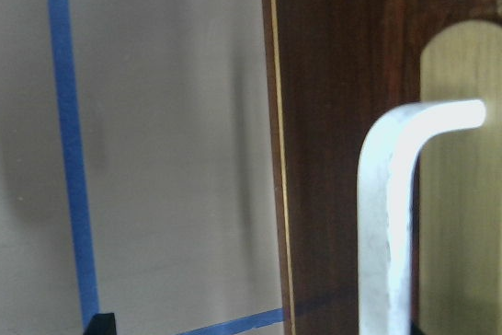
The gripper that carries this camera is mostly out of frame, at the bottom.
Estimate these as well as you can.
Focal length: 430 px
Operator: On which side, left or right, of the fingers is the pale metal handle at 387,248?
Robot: Right, judging by the image.
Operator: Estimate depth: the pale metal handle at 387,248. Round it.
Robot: Looks like 0.12m.
